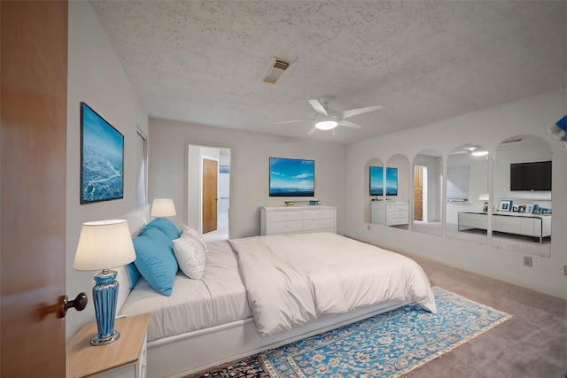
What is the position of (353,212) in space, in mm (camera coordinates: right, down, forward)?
(1825, 620, 5754)

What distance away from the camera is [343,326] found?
206cm

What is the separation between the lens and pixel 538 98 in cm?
281

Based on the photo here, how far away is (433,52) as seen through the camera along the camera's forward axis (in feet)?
6.36

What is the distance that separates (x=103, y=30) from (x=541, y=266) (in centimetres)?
514

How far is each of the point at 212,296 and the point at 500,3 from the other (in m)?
2.76

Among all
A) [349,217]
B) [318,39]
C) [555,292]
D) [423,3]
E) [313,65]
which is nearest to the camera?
[423,3]

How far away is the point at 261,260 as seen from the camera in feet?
7.11

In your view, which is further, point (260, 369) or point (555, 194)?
point (555, 194)

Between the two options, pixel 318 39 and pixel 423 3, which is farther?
pixel 318 39

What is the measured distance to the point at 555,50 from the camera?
1.88 metres

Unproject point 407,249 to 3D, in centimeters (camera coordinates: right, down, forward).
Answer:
(244, 118, 436)

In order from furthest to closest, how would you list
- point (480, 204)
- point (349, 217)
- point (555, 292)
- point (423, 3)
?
point (349, 217) → point (480, 204) → point (555, 292) → point (423, 3)

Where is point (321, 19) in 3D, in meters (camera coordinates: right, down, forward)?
(0.27, -1.21, 1.58)

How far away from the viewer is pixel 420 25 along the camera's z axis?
5.33 feet

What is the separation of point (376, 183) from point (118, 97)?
5.13 meters

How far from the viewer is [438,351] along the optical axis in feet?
5.76

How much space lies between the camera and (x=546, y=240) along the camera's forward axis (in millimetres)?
2885

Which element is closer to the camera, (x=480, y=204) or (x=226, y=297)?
(x=226, y=297)

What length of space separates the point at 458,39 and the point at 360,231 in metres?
4.42

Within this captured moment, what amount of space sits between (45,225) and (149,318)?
3.45 ft

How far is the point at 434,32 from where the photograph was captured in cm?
169

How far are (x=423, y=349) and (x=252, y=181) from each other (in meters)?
3.88
